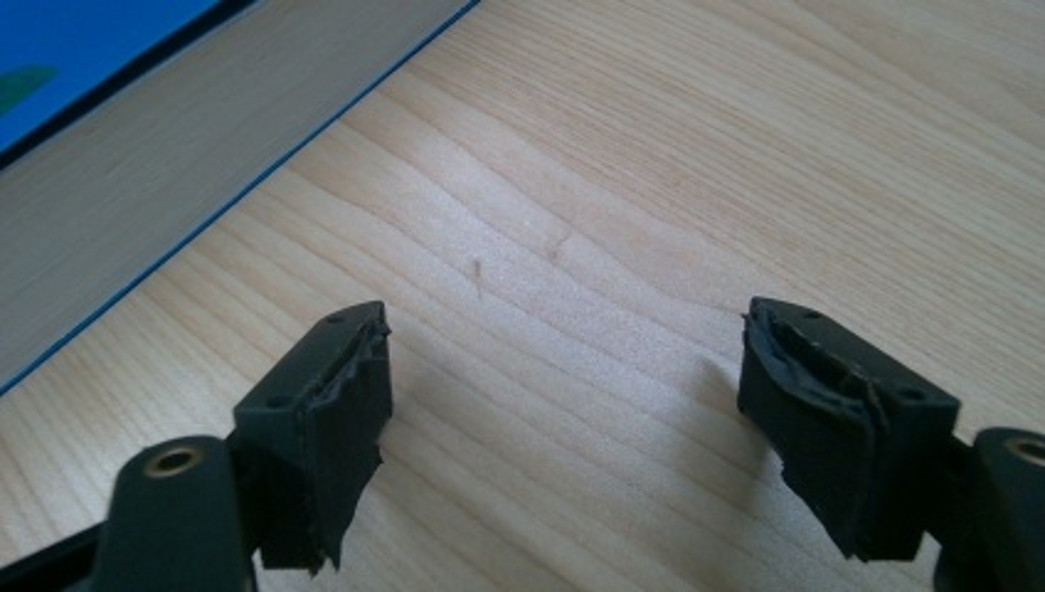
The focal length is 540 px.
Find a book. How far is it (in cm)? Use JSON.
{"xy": [124, 183], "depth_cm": 10.3}
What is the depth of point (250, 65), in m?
0.112
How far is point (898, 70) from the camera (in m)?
0.150
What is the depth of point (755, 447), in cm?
10.1
